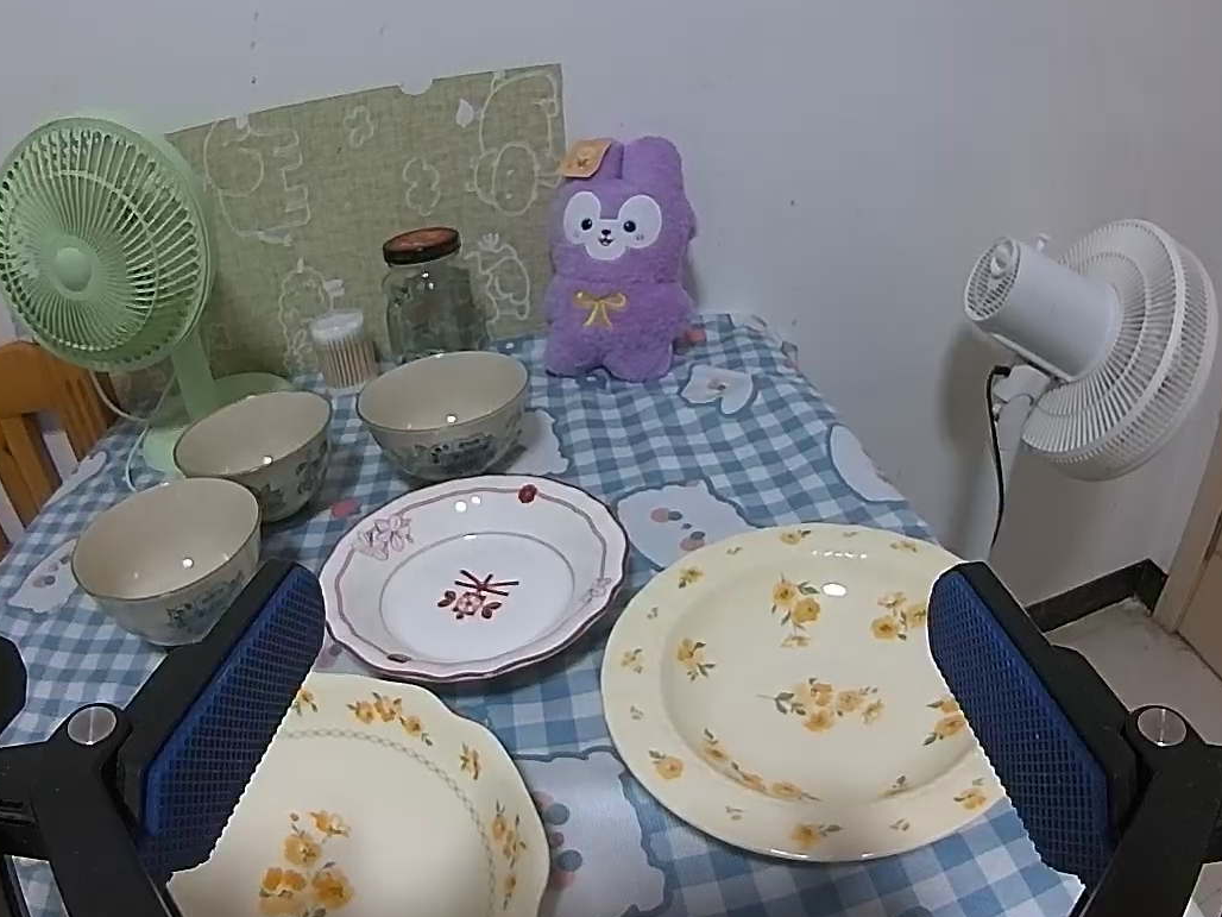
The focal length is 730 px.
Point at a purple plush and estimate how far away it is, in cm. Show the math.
Position in the image: (619, 312)
Edges: (616, 376), (626, 143)
Size in the image = √((626 - 616)² + (376 - 143)²) = 233 px
True size ≈ 21.9 cm
Distance = focal length × true size / size in the image = 730 × 21.9 / 233 = 68.6 cm
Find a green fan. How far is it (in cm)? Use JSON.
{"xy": [98, 221], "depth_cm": 43.1}
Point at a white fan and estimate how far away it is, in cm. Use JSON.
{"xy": [1115, 328], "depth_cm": 62.7}
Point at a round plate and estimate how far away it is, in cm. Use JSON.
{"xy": [779, 698], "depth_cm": 31.6}
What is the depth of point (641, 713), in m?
0.287
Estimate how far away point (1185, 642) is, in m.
1.030
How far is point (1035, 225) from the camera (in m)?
0.808
